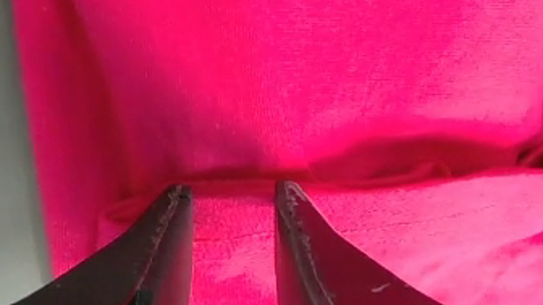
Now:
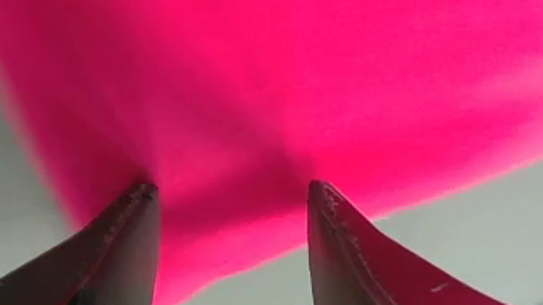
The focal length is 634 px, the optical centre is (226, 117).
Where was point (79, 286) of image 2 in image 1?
on the gripper
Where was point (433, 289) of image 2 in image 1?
on the gripper
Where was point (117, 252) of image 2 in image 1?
on the gripper
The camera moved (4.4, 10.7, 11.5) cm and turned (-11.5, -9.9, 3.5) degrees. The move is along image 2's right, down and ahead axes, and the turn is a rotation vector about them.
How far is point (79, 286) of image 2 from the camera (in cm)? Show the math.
In image 1: it moves with the camera, so can't triangulate
Depth ≈ 8.5 cm
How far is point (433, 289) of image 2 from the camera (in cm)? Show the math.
In image 1: it moves with the camera, so can't triangulate
Depth ≈ 8.4 cm
